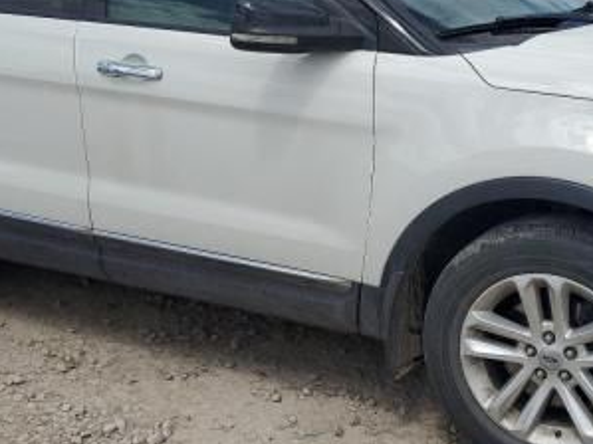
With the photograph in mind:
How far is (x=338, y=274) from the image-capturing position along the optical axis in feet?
11.1

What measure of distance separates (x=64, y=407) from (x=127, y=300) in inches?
38.9

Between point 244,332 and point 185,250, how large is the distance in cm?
78

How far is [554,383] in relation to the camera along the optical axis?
3081 millimetres

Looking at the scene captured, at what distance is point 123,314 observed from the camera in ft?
15.1

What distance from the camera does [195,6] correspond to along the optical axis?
139 inches

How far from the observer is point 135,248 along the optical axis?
3811 mm

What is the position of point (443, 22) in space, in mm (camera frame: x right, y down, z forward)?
(476, -647, 3279)

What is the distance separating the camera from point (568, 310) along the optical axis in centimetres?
302

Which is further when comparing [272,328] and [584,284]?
[272,328]

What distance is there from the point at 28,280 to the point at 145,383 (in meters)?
1.36

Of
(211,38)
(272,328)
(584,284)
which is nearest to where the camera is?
(584,284)

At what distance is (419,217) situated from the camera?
10.3 ft

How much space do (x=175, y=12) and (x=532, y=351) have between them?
167 cm

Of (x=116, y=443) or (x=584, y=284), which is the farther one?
(x=116, y=443)

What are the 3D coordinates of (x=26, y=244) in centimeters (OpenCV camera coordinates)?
(-106, 9, 411)

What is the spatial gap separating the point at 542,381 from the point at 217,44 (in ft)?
5.01

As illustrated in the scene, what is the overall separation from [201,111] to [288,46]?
51cm

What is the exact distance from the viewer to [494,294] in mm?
3092

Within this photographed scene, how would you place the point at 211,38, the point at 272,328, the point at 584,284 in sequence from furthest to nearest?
1. the point at 272,328
2. the point at 211,38
3. the point at 584,284

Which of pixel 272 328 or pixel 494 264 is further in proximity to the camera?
pixel 272 328

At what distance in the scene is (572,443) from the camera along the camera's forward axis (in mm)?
3115

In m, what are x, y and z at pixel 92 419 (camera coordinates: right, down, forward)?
(-0.72, 0.70, 3.71)
